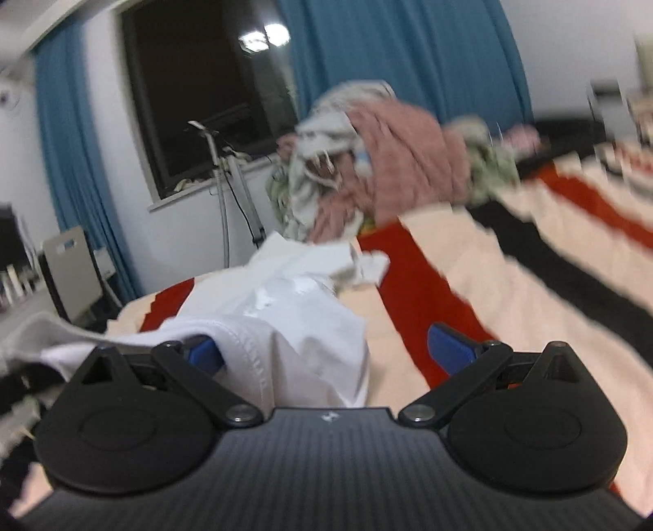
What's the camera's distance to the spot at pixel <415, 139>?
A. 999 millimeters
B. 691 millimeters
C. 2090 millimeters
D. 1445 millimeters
A.
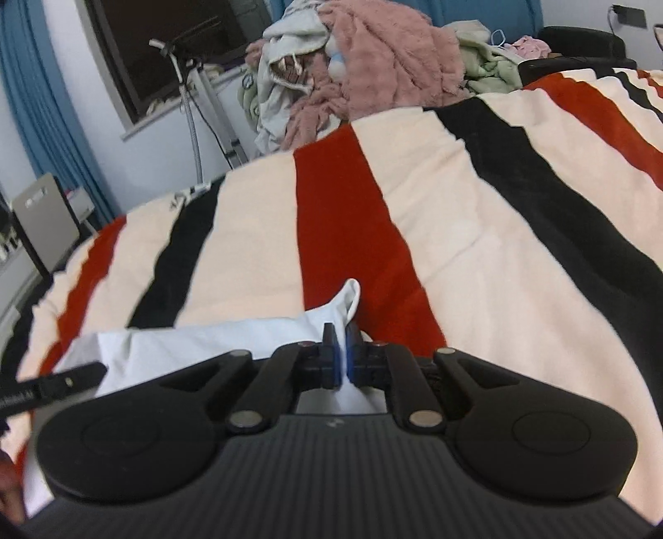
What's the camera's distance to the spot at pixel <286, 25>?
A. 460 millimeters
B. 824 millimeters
B.
